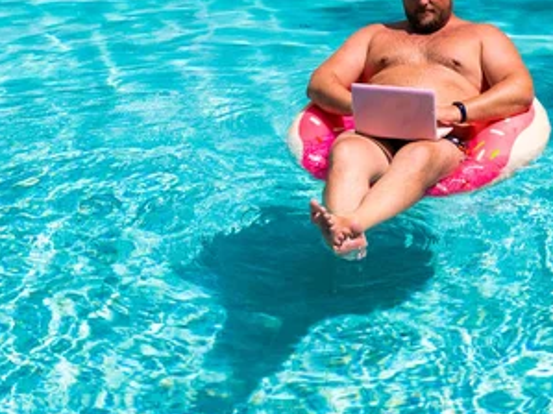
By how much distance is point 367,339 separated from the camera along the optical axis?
13.4 feet

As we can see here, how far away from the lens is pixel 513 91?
15.5 ft

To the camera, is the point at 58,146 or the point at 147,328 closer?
the point at 147,328

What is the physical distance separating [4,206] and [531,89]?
83.6 inches

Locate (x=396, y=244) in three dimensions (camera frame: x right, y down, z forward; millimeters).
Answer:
(442, 139, 4633)

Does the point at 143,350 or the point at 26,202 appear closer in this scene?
the point at 143,350

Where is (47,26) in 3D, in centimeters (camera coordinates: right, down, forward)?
(-135, -106, 737)

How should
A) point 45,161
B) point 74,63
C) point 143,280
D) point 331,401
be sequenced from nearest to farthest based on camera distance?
1. point 331,401
2. point 143,280
3. point 45,161
4. point 74,63

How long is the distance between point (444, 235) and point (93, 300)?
132 cm

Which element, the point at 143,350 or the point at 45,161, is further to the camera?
the point at 45,161

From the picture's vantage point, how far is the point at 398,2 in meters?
7.84

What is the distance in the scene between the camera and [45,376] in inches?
154

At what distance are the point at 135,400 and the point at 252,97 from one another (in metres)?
2.68

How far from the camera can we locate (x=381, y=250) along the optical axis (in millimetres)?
4590

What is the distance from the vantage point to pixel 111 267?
456cm

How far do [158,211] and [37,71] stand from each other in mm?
1990

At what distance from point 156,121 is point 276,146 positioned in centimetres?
68

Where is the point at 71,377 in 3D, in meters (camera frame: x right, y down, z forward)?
(-0.64, 0.53, 3.91)

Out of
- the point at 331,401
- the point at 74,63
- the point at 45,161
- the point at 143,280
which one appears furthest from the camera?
the point at 74,63

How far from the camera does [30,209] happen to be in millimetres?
4995

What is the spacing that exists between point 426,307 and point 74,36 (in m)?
3.63

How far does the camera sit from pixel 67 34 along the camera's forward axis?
7.23 m

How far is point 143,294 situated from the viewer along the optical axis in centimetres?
438
